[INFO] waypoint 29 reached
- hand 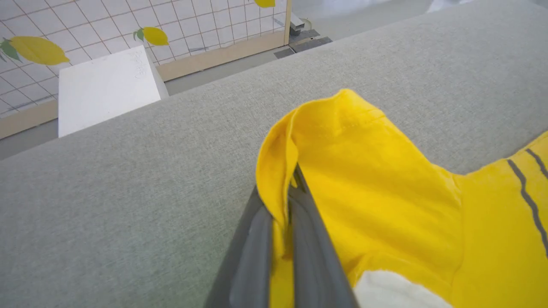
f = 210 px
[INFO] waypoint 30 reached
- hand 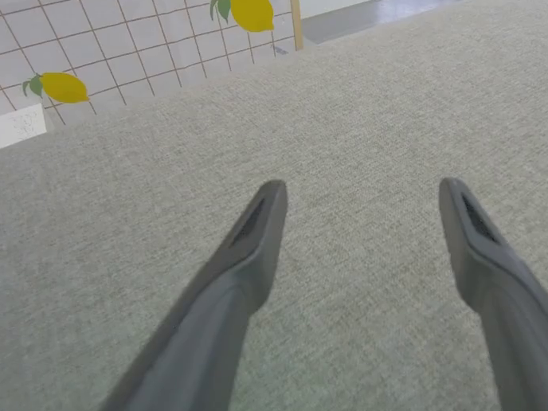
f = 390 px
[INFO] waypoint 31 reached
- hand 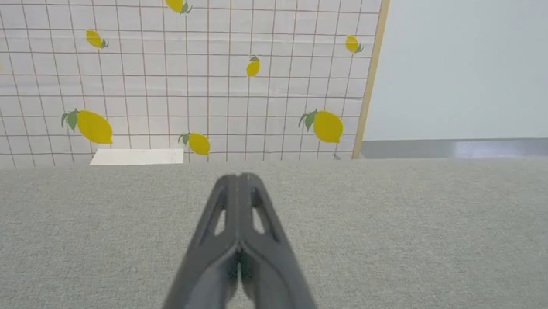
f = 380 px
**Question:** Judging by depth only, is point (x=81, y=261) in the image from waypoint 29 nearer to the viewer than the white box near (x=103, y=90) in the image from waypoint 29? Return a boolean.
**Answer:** true

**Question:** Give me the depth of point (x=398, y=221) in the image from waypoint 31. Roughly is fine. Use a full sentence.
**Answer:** The depth at point (x=398, y=221) in the image from waypoint 31 is 14 inches.

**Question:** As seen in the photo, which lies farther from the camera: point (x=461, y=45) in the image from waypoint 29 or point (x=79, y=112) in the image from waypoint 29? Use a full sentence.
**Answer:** Given point (x=461, y=45) in the image from waypoint 29 and point (x=79, y=112) in the image from waypoint 29, the farther one from the lens is point (x=79, y=112) in the image from waypoint 29.

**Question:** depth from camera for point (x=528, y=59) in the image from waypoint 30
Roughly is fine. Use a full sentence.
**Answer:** Judging by eye, point (x=528, y=59) in the image from waypoint 30 is 8 inches from the camera.

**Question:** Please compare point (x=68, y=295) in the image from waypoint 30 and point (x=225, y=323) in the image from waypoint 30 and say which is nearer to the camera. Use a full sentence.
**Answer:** Looking at point (x=68, y=295) in the image from waypoint 30 and point (x=225, y=323) in the image from waypoint 30, what sits nearer the lens is point (x=225, y=323) in the image from waypoint 30.

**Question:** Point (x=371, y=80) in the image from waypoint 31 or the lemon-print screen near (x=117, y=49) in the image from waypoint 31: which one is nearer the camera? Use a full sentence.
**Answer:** Comparing point (x=371, y=80) in the image from waypoint 31 with the lemon-print screen near (x=117, y=49) in the image from waypoint 31, the nearer to the camera is the lemon-print screen near (x=117, y=49) in the image from waypoint 31.

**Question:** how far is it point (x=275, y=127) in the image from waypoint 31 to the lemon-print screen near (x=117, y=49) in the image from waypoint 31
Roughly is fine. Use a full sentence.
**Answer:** The Euclidean distance from point (x=275, y=127) in the image from waypoint 31 to the lemon-print screen near (x=117, y=49) in the image from waypoint 31 measures 17 inches.

